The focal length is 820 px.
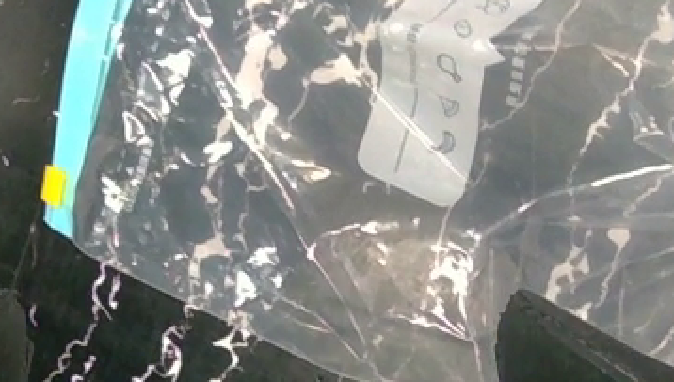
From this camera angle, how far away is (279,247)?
1.025 feet

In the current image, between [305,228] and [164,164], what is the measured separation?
0.204ft

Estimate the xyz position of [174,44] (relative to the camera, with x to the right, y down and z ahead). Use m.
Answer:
(-0.063, -0.057, 0.312)

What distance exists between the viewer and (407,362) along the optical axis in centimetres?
30.7

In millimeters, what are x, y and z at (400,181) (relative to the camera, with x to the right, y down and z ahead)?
(22, -3, 299)

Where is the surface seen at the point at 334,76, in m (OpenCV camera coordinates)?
(-0.002, -0.042, 0.300)

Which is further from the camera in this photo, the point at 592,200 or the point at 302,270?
the point at 302,270

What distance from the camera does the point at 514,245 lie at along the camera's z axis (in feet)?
0.96

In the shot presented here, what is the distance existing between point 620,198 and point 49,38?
0.23 m

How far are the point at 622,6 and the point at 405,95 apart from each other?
0.08m

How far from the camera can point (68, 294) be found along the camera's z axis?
33.6 centimetres

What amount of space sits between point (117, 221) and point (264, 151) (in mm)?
70

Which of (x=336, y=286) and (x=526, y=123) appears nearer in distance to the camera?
(x=526, y=123)

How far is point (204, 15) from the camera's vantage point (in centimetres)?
30.8

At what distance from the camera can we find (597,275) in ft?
0.95

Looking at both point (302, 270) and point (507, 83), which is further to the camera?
point (302, 270)

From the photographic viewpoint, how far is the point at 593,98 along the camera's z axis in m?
0.28

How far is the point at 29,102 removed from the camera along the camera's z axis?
0.33m

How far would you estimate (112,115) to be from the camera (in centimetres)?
32.1

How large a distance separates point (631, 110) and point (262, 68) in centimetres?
12.9
